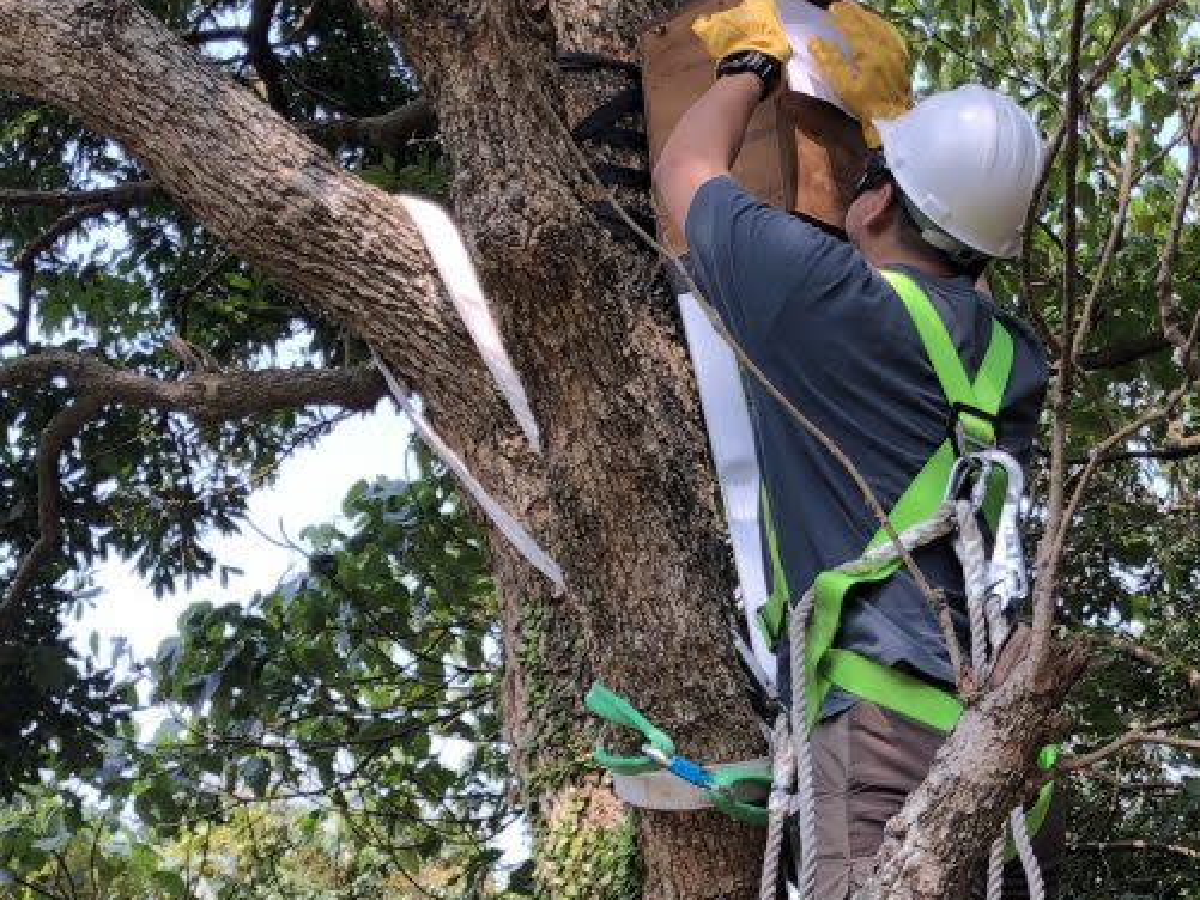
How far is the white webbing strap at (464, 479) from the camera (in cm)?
351.8
